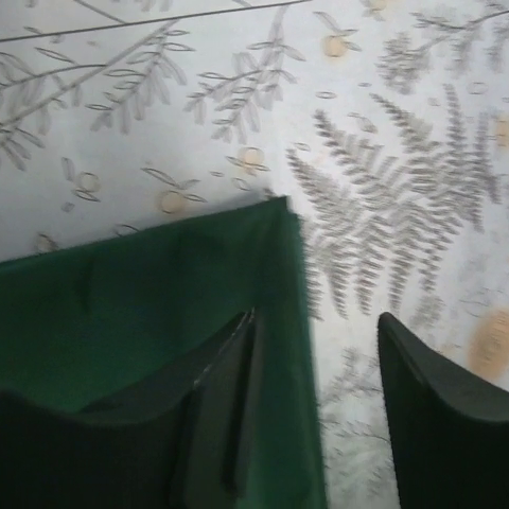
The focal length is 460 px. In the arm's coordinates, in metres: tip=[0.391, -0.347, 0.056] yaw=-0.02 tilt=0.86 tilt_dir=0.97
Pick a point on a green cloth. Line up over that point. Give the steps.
Green cloth: at (54, 326)
Where the gripper would land: (266, 291)
Offset right in the image ≈ -0.073 m
Offset up in the image ≈ -0.001 m
Image right, in the arm's axes = (cos(yaw), sin(yaw)) = (cos(-0.02), sin(-0.02)) = (1.000, -0.020)
Image up, in the arm's axes = (-sin(yaw), cos(yaw)) = (0.020, 1.000)
Move = offset right × image right + offset up × image up = -0.073 × (1.000, -0.020) + (-0.001) × (0.020, 1.000) = (-0.073, 0.000) m
New position = tip + move = (0.391, -0.347) + (-0.073, 0.000) = (0.318, -0.347) m
Length of the move = √((-0.073)² + 0.000²) = 0.073 m
Lined up before the move (within 0.02 m)? 0.073 ≥ 0.02, so no
